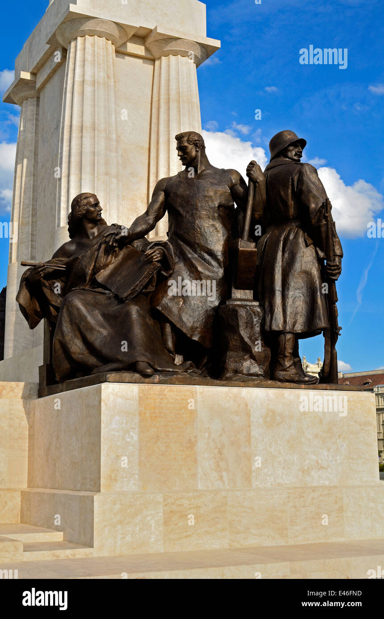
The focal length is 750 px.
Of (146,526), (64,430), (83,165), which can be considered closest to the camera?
(146,526)

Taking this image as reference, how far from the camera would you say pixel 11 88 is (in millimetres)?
18969

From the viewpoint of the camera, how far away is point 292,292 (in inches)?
365

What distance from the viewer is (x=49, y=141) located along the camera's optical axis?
17953mm

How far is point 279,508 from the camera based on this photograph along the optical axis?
8086 millimetres

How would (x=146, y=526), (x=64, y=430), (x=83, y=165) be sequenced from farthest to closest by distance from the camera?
(x=83, y=165)
(x=64, y=430)
(x=146, y=526)

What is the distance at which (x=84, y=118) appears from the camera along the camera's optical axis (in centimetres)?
1600

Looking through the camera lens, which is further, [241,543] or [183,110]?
[183,110]

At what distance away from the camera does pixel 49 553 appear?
697cm

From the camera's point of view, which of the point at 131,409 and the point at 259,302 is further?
the point at 259,302

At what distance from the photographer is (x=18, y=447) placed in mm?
9938

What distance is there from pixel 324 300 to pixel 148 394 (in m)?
2.78

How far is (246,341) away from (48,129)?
35.8ft

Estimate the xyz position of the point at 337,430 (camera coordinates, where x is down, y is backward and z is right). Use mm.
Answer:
(1462, -9023, 1761)

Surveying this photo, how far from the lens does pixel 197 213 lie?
31.9ft

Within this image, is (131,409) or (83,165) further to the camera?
(83,165)

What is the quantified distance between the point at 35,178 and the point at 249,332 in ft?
36.1

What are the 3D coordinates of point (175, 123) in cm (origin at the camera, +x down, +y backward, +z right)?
(-416, -1670, -37)

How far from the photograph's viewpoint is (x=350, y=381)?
7338 centimetres

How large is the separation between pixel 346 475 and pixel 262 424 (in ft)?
4.32

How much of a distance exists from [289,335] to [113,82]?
9464mm

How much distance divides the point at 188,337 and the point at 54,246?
7660mm

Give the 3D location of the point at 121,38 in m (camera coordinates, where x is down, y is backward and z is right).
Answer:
(-6.06, -16.69, -1.57)
